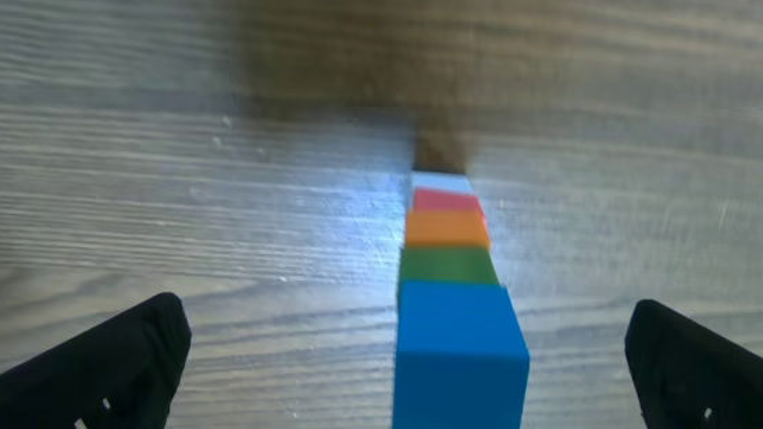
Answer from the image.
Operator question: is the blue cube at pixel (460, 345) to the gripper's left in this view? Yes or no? No.
